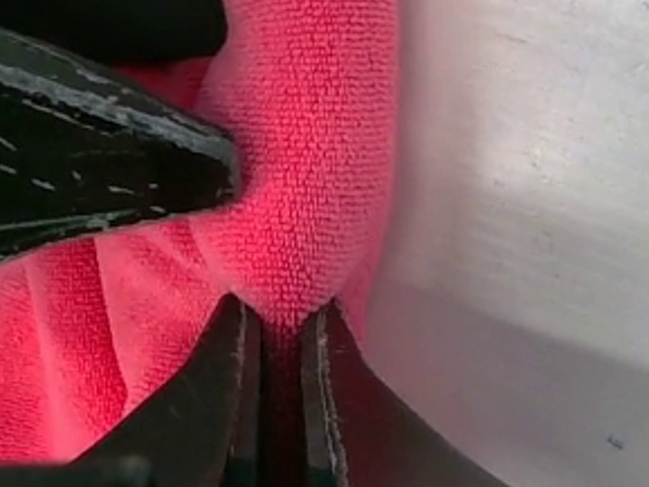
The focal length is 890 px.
1. Of the surface at 508,393 and the surface at 178,129, which lies nearer to the camera?
surface at 178,129
2. How much more remote from the camera is the surface at 400,295 than the surface at 373,400 in m? Number only.
0.063
3. How far does the camera sit from the surface at 340,75 in m? Number only.
0.132
4. What distance separates the surface at 620,218 from the camera in m? Number only.
0.141
5. What is the distance between the camera and the surface at 508,463 in m? Number only.
0.161
6. how far the surface at 373,400 from the surface at 620,218
(Unit: m) Number only.
0.062
7. For the log: distance between the surface at 178,129 and the surface at 400,295 in m? Number only.
0.063
